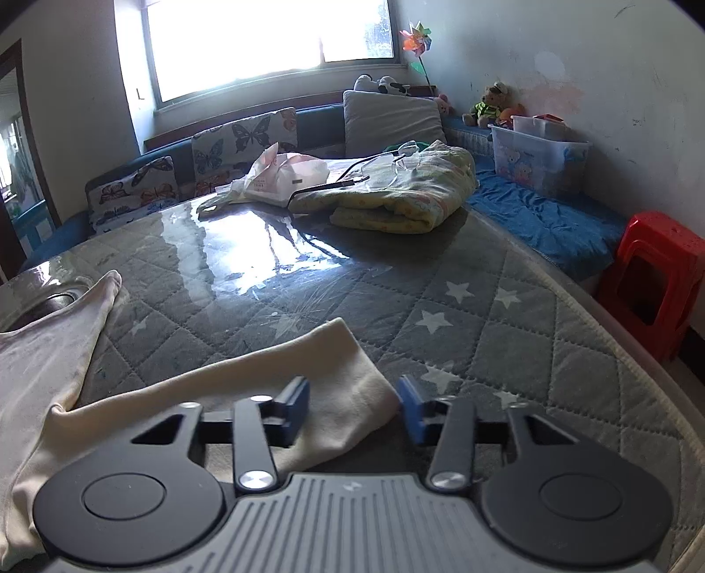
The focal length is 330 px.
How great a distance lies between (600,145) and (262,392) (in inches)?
60.70

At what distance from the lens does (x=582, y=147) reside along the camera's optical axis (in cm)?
98.7

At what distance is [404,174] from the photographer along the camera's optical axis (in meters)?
0.352

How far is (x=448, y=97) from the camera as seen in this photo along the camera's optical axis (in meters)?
1.890

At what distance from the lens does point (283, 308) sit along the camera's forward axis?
244 millimetres

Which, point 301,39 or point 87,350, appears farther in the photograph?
point 301,39

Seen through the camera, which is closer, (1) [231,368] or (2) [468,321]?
(1) [231,368]

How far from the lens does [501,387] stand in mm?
166

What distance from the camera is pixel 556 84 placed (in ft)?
3.411

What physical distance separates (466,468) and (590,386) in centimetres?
15.0

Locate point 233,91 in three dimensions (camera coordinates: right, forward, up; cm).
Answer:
(-90.4, 199.0, 162.8)

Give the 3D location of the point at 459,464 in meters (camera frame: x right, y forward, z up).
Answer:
(0.023, 0.061, -0.033)

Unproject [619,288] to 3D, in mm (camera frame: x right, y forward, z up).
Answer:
(886, 820, 58)

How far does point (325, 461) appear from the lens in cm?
12.9

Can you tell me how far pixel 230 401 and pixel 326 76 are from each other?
2.722 meters

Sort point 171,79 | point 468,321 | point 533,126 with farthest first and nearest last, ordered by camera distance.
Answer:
1. point 171,79
2. point 533,126
3. point 468,321

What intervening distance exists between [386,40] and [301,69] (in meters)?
0.818

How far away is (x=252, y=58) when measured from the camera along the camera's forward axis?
78.64 inches

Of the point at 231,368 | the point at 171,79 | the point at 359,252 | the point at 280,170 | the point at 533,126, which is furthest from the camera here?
the point at 171,79

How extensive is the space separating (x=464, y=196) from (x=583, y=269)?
715mm

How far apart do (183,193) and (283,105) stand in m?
0.909

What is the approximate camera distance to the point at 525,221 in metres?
0.969

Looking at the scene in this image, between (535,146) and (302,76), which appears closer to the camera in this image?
(535,146)
